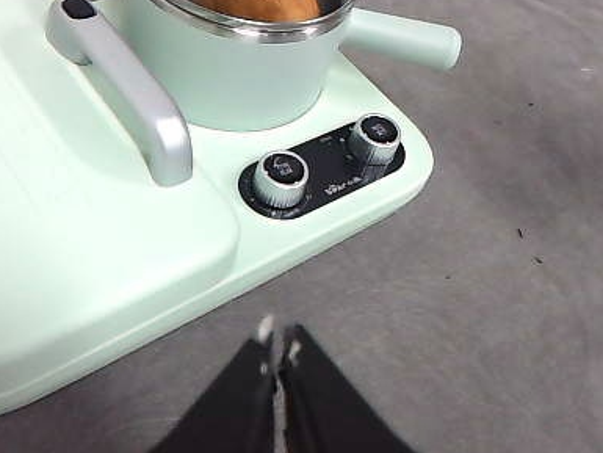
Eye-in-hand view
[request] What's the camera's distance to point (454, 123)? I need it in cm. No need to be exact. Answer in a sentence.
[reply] The photo places point (454, 123) at a depth of 63 cm.
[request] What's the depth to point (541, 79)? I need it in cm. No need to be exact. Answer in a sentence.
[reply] Point (541, 79) lies at roughly 70 cm from the camera.
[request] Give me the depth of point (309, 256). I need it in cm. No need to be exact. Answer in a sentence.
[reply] Point (309, 256) sits 46 cm from the camera.
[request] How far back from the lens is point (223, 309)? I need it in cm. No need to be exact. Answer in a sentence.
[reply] Point (223, 309) is at a depth of 46 cm.
